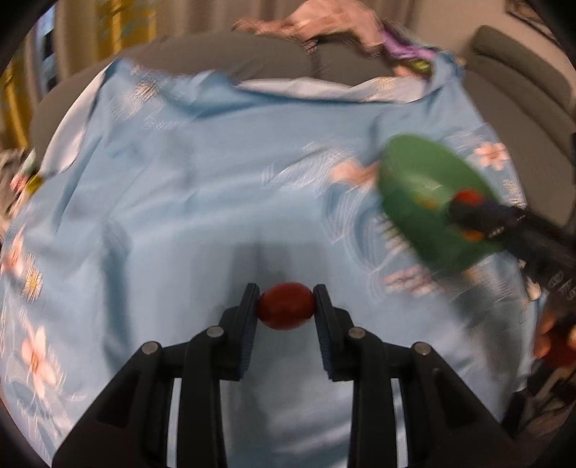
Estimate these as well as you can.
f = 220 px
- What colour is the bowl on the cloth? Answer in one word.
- Green
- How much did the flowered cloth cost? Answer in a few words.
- Can't tell from the photo
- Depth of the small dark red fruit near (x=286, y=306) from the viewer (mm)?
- 100 mm
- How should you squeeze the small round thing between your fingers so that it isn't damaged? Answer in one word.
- Gently
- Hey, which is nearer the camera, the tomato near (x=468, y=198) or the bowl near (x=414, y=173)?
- the tomato
